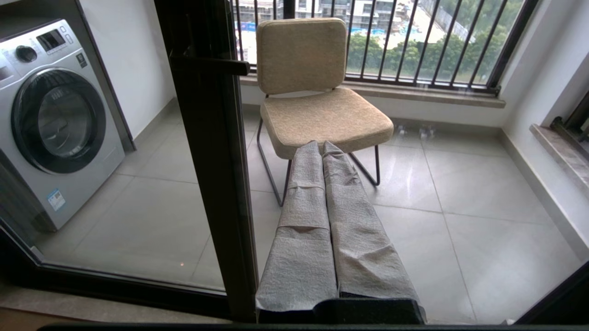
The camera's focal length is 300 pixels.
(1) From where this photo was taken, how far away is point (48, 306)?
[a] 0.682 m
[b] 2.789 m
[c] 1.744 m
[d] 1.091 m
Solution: [d] 1.091 m
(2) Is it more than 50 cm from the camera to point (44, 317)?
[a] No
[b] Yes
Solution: [b] Yes
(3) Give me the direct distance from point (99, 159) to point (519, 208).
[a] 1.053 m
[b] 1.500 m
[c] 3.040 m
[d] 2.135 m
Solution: [d] 2.135 m
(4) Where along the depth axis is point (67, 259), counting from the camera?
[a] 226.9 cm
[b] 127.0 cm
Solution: [b] 127.0 cm
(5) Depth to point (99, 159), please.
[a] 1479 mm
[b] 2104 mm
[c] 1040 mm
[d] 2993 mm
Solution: [a] 1479 mm
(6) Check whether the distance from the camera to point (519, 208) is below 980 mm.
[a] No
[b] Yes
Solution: [a] No
